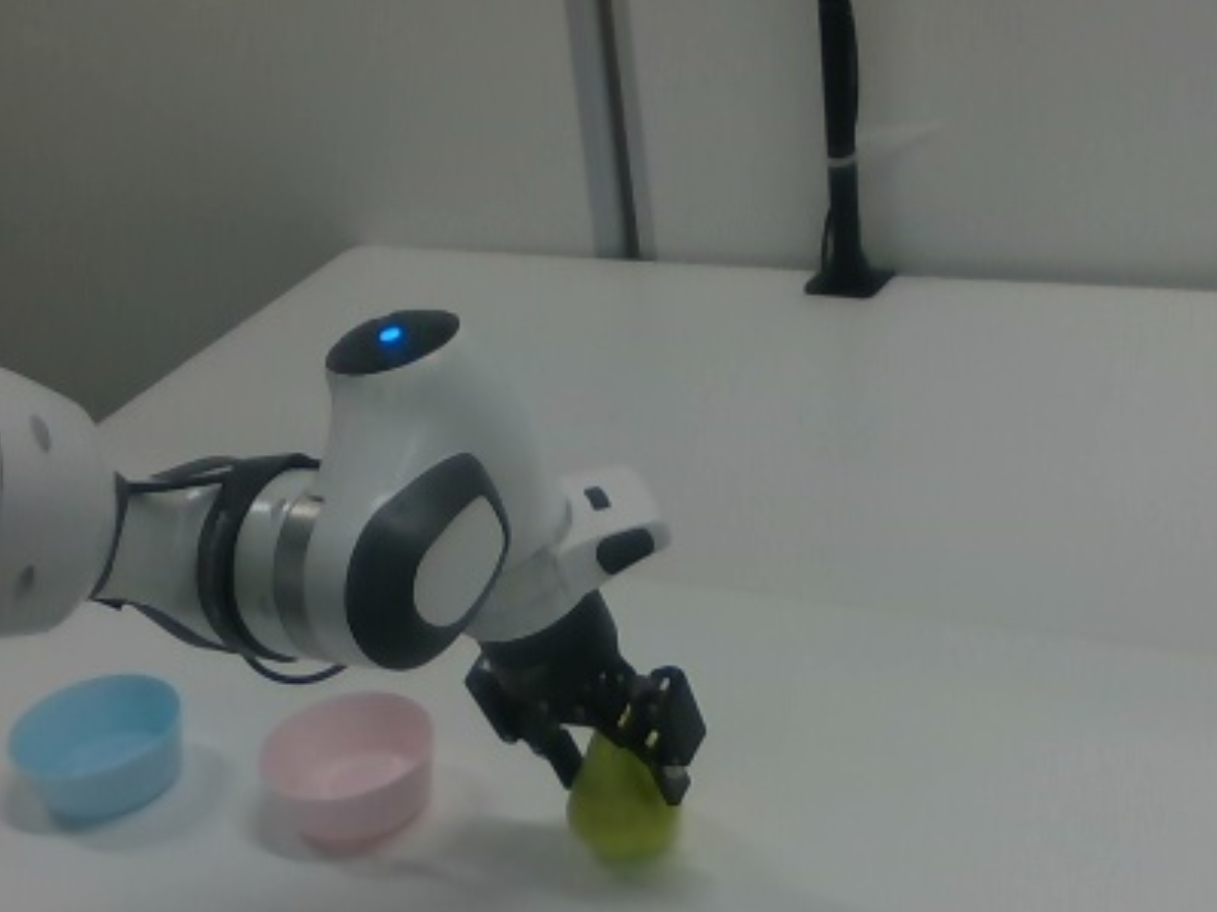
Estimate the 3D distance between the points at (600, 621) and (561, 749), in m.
0.136
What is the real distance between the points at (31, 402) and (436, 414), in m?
0.242
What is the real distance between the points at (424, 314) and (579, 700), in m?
0.253
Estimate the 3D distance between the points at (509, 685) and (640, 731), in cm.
8.6
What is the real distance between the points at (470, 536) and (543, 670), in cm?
14.5
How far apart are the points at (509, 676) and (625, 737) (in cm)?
8.2
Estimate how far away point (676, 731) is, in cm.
104.5
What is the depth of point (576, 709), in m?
1.057
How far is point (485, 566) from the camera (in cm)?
90.2
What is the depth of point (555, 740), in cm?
113.2
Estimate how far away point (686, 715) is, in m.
1.052
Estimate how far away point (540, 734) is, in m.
1.100
